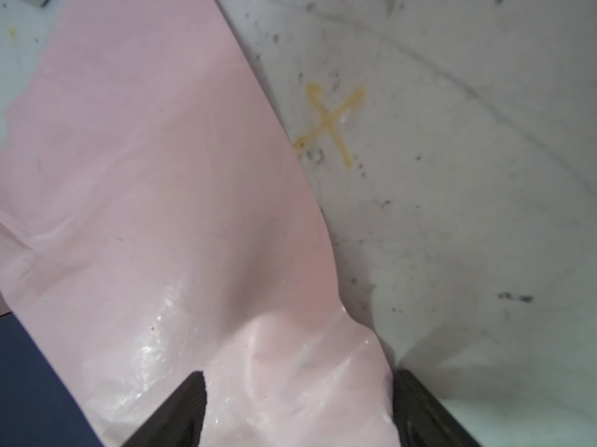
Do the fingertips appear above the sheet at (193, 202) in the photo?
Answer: no
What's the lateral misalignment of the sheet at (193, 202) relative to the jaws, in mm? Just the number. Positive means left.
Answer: +40
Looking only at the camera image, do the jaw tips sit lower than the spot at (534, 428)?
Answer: no
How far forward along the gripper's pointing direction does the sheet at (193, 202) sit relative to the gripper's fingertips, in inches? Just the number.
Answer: 1.4
